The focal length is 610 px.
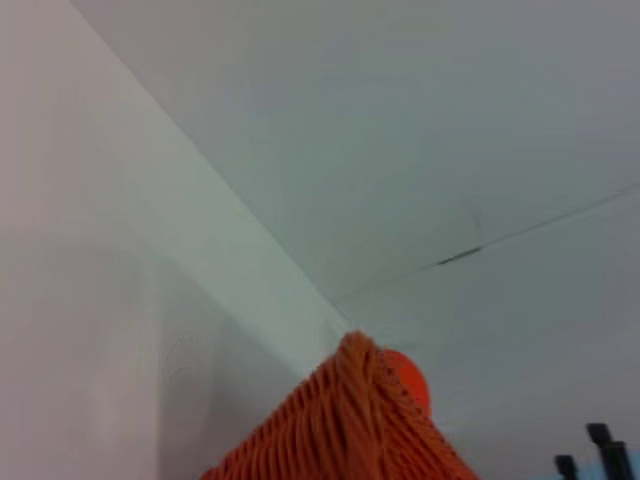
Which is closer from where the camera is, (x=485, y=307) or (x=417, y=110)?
(x=417, y=110)

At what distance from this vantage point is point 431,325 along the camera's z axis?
68.7 cm

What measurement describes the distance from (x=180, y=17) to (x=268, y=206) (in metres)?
0.177

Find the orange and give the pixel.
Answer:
(409, 384)

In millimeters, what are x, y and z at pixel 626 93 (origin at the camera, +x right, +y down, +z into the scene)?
(219, -105, 431)

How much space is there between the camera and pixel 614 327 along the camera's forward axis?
74.0cm

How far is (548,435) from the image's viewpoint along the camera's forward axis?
916 mm

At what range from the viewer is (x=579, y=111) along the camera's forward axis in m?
0.448

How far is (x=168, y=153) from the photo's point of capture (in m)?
0.398

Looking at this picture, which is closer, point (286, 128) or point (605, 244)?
point (286, 128)

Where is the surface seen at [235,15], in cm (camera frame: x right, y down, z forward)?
(-4.6, -13.5, 36.4)

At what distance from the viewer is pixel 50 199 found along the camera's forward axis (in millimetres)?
265

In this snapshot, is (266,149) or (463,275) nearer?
(266,149)

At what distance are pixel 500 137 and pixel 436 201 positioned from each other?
0.258ft

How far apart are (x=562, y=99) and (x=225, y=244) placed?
0.261 meters

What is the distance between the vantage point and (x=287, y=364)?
0.452 m

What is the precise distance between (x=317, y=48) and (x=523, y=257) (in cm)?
32.5

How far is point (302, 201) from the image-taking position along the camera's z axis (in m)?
0.499
